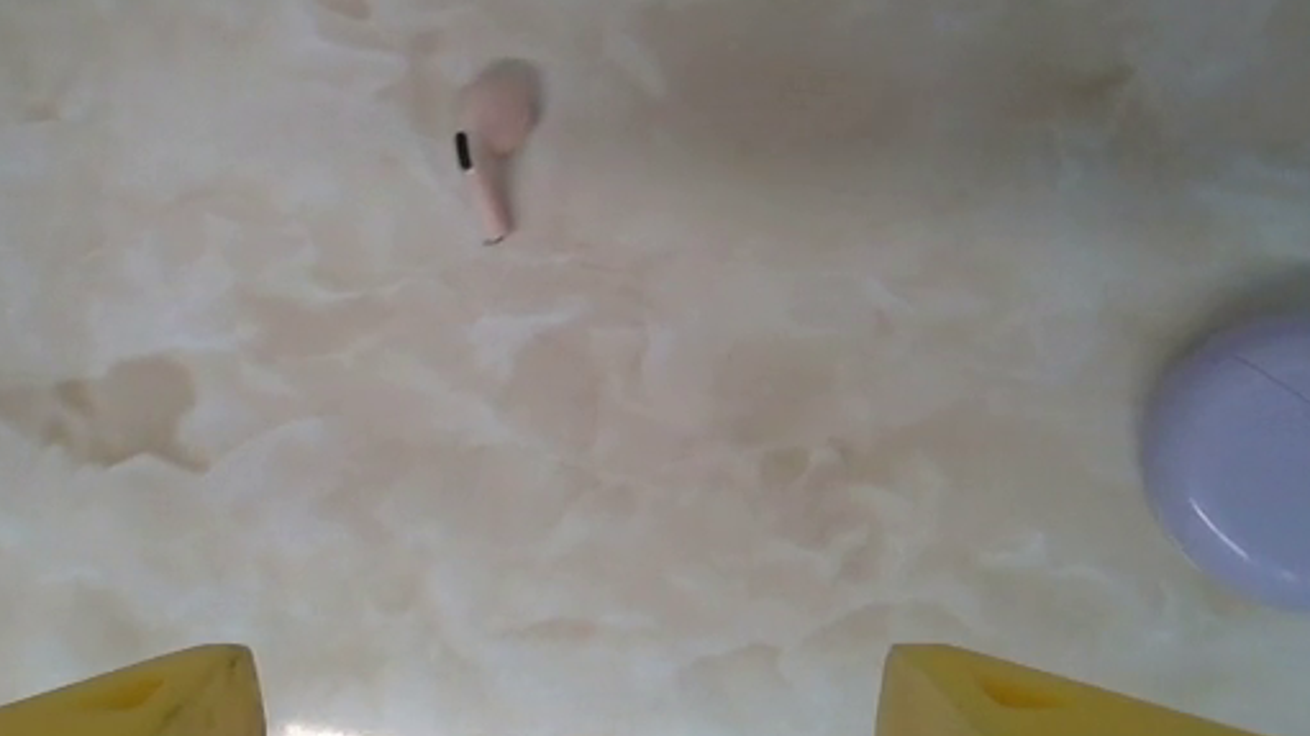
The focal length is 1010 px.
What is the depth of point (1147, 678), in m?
0.18
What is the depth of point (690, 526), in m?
0.20
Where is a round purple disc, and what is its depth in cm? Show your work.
Pixel: (1280, 465)
Edges: (1262, 316), (1262, 601)
Span in the image = 601 − 316 = 285 px
True span ≈ 4.7 cm
Distance from the camera = focal length × true span / span in the image = 1010 × 4.7 / 285 = 16.7 cm
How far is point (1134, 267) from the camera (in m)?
0.18
